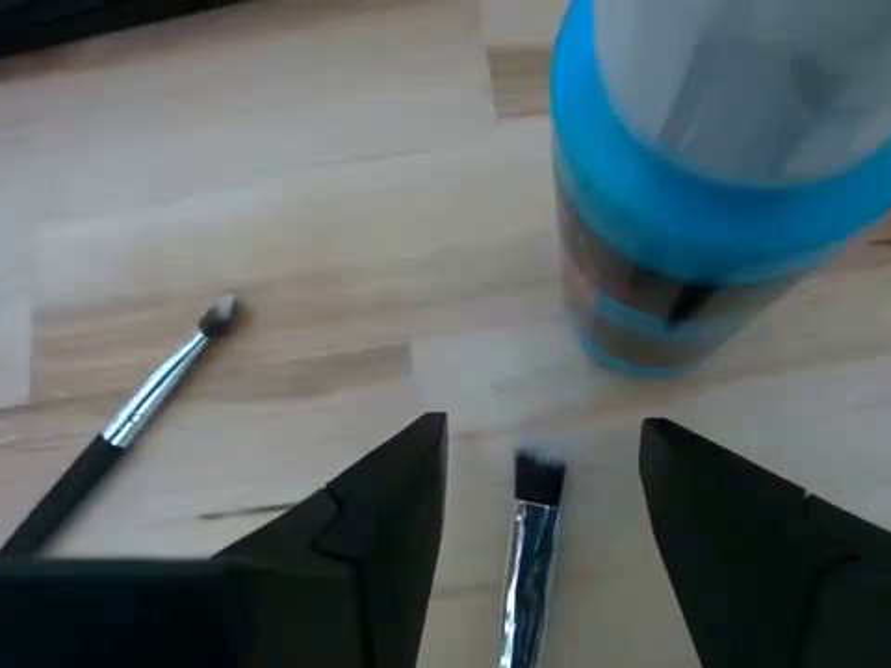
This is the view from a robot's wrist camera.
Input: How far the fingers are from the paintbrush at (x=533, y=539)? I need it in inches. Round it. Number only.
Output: 1
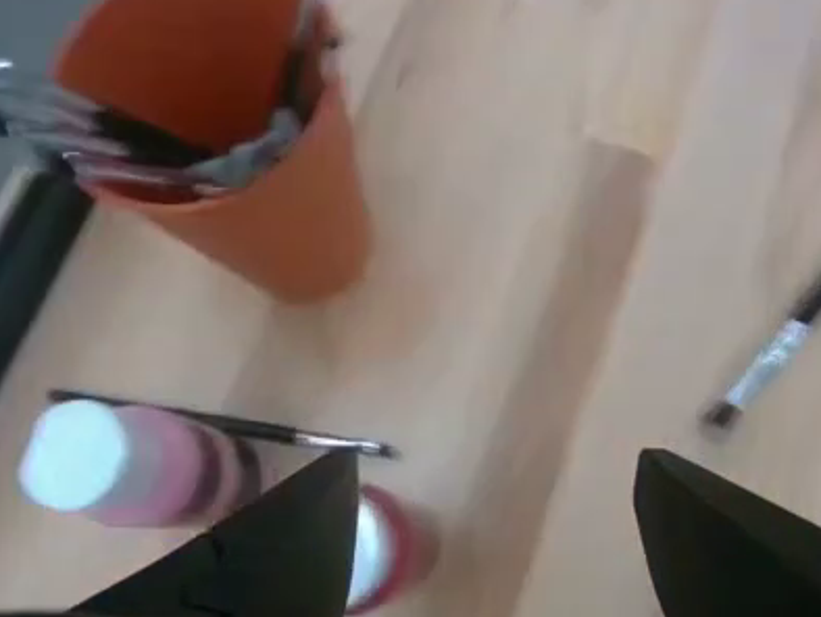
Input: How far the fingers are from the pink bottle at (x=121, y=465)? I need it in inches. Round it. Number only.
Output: 4
